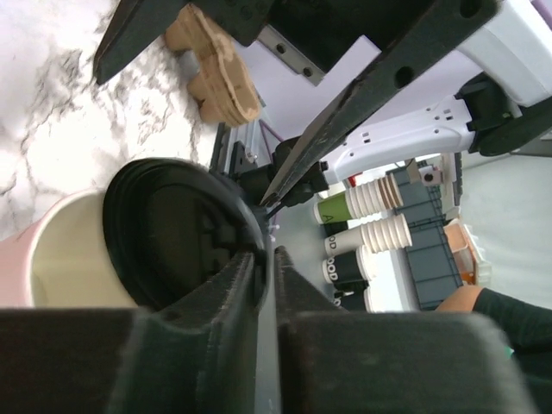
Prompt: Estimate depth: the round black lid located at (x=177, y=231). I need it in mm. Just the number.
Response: 164

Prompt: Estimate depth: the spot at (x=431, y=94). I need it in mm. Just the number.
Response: 692

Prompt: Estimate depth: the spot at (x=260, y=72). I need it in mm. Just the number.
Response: 704

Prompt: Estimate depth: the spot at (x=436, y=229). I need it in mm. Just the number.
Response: 2372

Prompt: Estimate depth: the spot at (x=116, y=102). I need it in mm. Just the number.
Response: 348

